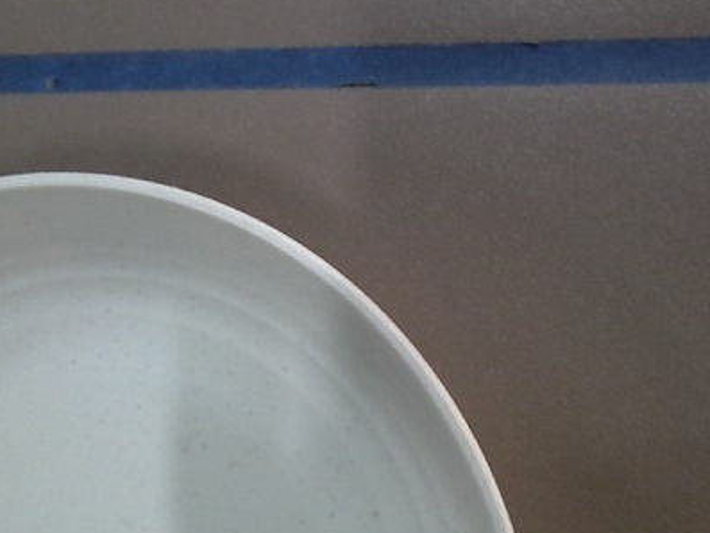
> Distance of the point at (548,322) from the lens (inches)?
7.1 inches
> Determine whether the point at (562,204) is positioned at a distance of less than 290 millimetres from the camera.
yes
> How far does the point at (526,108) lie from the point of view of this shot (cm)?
18.5 centimetres
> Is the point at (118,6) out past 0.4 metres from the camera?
no
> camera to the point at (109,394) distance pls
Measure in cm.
19.3 centimetres
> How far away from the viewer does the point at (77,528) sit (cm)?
19.1 centimetres
